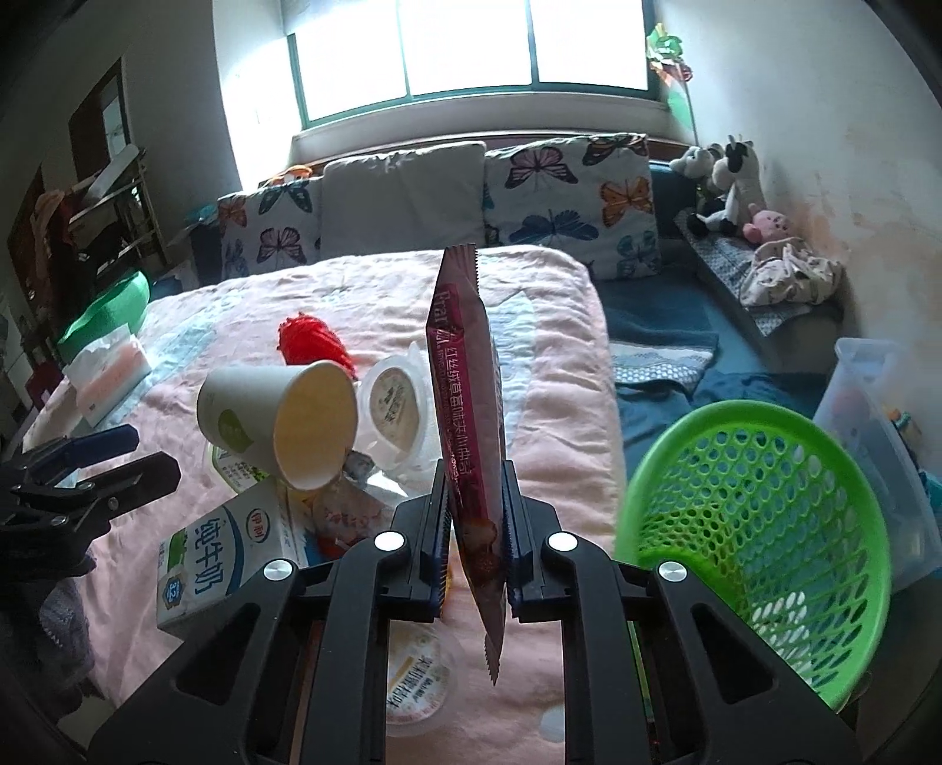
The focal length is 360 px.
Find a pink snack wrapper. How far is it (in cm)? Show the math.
Location: (463, 354)
Endpoints: (446, 467), (502, 461)
Apparent span = √((502 - 446)² + (467 - 461)²) = 56 px
Real span ≈ 1.4 cm
Distance from the camera = focal length × real span / apparent span = 360 × 1.4 / 56 = 9.0 cm
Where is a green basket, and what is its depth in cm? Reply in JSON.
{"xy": [747, 495], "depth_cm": 27.9}
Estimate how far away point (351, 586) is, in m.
0.058
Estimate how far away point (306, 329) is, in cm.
32.8
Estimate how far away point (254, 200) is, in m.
1.071
